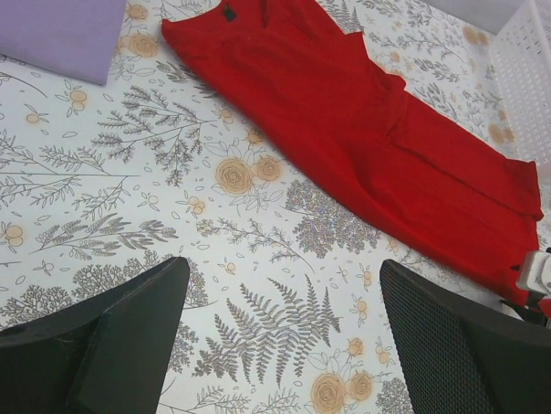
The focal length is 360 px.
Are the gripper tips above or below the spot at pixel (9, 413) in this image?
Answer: The gripper tips appear above the spot at pixel (9, 413) in the image.
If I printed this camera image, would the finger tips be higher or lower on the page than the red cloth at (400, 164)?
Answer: The finger tips are lower in the camera image.
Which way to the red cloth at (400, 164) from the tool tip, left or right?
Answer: Right, that's it.
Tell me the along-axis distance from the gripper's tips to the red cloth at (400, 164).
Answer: About 280mm.
